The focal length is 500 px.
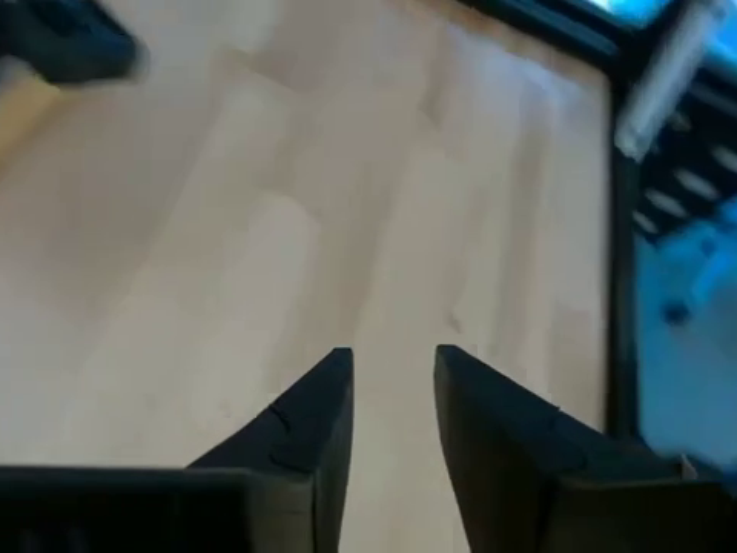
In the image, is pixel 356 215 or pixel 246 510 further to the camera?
pixel 356 215

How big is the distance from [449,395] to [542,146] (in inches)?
16.62

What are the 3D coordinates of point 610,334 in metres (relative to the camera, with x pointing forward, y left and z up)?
(0.397, -0.187, -0.045)

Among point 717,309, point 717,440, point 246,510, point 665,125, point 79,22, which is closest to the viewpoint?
point 246,510

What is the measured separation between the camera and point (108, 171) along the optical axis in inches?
12.18

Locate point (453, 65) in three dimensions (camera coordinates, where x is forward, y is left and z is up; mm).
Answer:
(469, -78, 196)

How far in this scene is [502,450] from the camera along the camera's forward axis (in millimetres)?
71

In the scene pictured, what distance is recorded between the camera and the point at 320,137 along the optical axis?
1.246 ft

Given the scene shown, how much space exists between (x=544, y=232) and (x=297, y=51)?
253mm

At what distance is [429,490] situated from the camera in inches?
11.65

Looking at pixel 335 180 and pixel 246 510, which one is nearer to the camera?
pixel 246 510

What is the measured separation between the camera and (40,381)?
0.25m

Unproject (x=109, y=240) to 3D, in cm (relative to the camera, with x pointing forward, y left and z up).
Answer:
(29.1, 15.7, 2.2)

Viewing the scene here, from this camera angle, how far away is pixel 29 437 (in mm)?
236

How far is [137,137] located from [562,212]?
13.46 inches

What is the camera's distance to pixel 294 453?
0.199 feet

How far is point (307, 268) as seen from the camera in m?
0.33

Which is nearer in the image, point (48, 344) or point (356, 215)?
point (48, 344)

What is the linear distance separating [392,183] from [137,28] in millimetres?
227

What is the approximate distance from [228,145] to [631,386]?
1.123 ft

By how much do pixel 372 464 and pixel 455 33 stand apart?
0.41 m

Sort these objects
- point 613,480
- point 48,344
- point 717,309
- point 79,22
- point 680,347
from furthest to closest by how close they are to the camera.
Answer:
point 717,309
point 680,347
point 48,344
point 79,22
point 613,480

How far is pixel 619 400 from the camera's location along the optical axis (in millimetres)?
368
